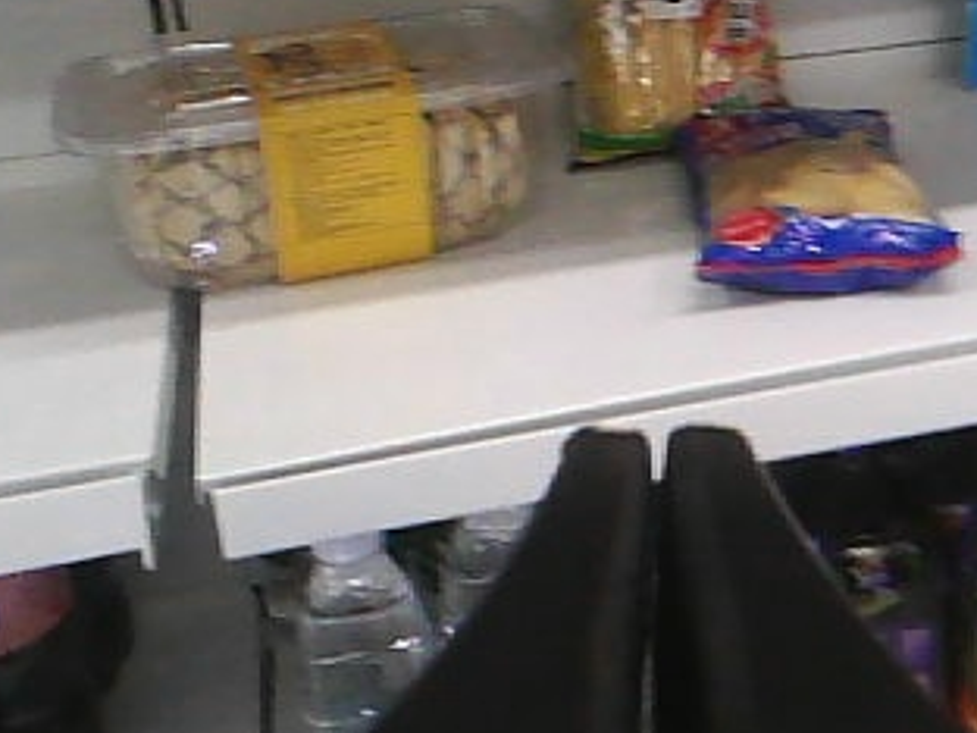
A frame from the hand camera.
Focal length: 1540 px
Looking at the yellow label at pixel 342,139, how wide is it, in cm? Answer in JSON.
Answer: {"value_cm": 7}
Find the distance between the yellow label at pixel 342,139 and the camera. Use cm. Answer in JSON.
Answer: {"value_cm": 70}
